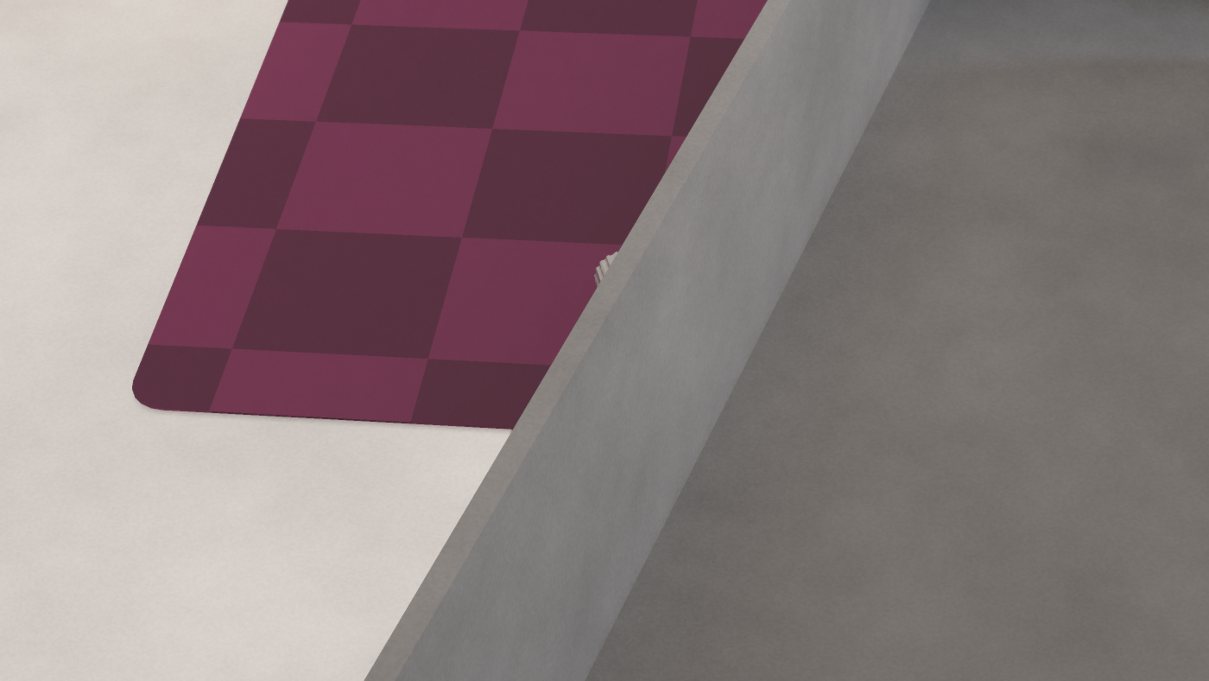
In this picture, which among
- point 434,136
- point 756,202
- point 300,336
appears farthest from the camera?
point 434,136

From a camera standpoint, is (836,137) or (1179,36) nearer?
(836,137)

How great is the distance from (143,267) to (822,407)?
6.38 inches

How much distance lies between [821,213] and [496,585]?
19.5 centimetres

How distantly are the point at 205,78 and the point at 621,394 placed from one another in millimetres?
223

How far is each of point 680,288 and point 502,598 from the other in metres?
0.090

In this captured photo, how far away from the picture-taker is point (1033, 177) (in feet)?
2.020

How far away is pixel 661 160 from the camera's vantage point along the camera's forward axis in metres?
0.631

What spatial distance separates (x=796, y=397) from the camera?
1.833 feet

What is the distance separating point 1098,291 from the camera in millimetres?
582

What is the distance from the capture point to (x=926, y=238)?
0.599 meters

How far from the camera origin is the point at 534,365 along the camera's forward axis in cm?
57.4

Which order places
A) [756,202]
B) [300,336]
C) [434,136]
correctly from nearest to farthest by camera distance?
[756,202] → [300,336] → [434,136]

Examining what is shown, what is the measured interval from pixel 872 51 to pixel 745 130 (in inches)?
4.07

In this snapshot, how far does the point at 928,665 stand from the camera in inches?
19.60

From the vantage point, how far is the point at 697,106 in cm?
64.8

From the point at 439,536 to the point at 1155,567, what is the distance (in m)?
0.141

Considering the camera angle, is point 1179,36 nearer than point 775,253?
No

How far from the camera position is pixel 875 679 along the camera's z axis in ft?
1.626

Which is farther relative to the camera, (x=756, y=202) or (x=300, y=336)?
(x=300, y=336)

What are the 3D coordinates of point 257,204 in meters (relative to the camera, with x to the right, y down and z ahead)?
(-0.081, -0.032, 0.624)

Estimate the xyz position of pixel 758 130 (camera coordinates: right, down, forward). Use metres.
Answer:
(0.031, -0.043, 0.540)

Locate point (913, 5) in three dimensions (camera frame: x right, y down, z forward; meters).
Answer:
(0.076, -0.083, 0.658)
